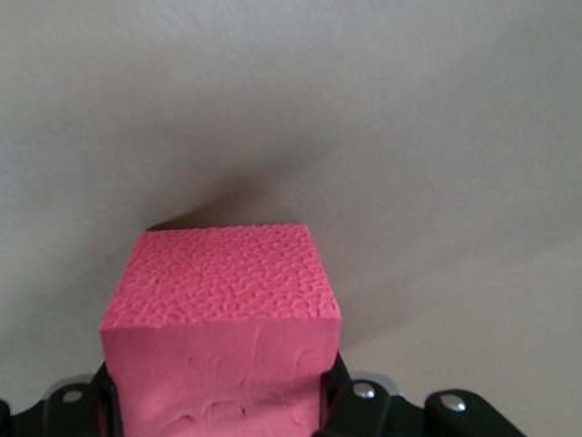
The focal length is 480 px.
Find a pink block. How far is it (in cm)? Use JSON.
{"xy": [222, 323], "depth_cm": 11.9}
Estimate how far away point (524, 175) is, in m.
0.173
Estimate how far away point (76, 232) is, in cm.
17.0
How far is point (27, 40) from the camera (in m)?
0.152
